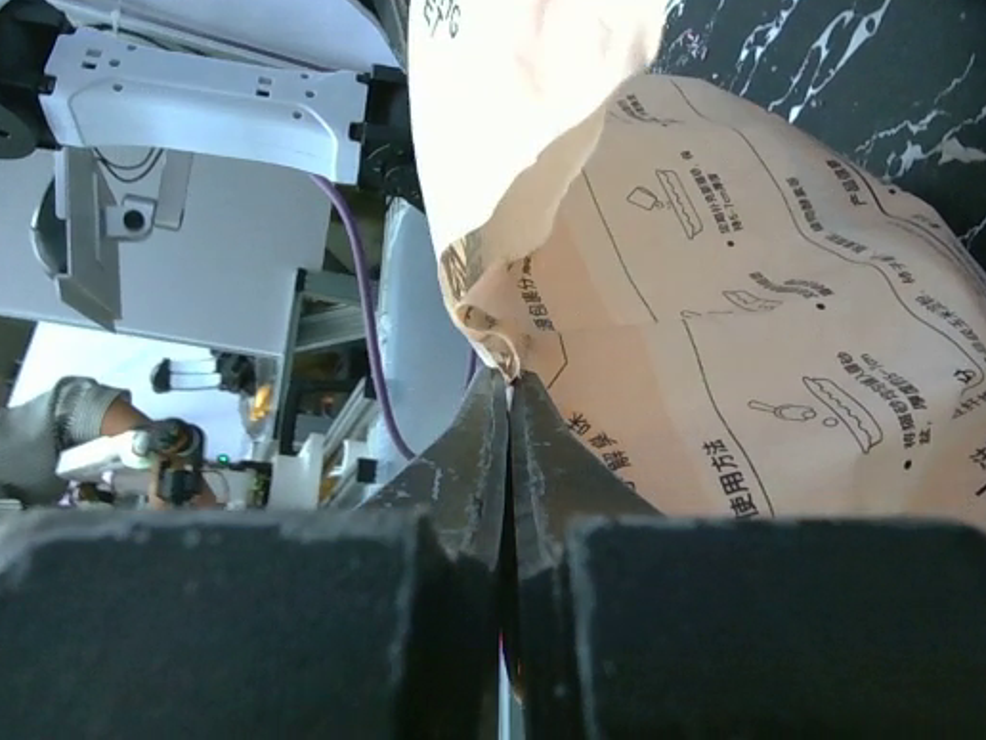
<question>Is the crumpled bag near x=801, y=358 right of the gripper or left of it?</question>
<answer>right</answer>
